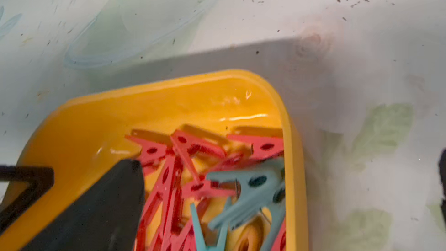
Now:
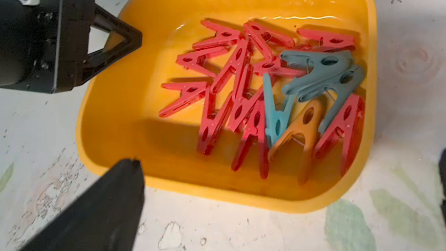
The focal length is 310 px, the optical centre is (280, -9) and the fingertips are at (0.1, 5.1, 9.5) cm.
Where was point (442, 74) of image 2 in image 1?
[331, 53]
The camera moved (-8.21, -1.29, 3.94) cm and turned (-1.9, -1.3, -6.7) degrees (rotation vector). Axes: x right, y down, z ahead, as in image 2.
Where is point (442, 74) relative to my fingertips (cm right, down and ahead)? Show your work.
Match in image 1: (331, 53)
Lens distortion: small
Without the rotation = (331, 53) rotated by (1.9, 1.3, 6.7) degrees = (331, 49)
Parallax in x = 331 - 442 = -111 px
Pixels from centre = 331 - 280 = 51 px
Depth = (focal length * move right - pixels from centre * move ahead) / parallax = (310 * (-8.21) - 51 * 3.94) / (-111) = (-2545.1 - 200.94) / (-111) = -2746.04 / (-111) = 24.7 cm
Right of the camera ~ 12.8 cm
Down from the camera ~ 6.2 cm
From the fingertips = (right, down, depth) - fingertips = (12.8, 6.2, 24.7) - (0.1, 5.1, 9.5) = (12.7, 1.1, 15.2) cm
Between the fingers? no
